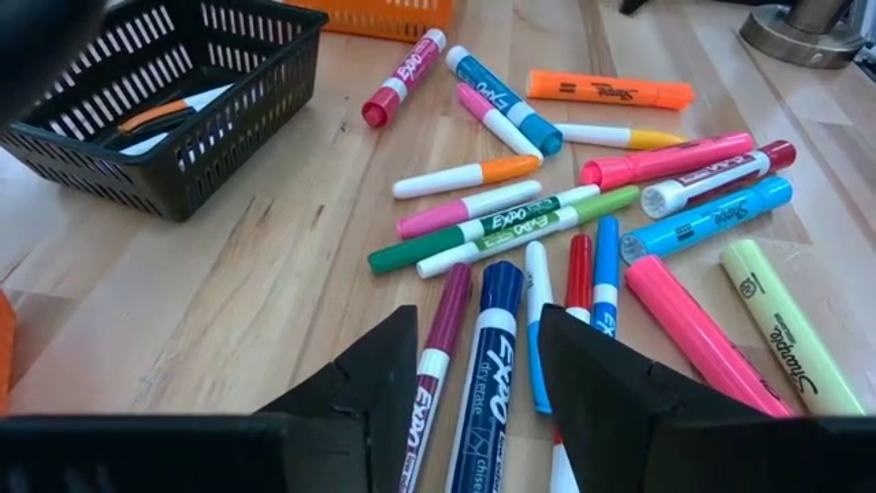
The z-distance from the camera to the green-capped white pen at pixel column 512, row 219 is two hundred twenty-four millimetres.
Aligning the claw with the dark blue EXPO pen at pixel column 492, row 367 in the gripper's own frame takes nine millimetres right and forty-two millimetres down.
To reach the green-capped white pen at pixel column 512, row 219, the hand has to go right.
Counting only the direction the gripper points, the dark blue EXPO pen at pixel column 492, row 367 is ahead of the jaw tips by forty-four millimetres.
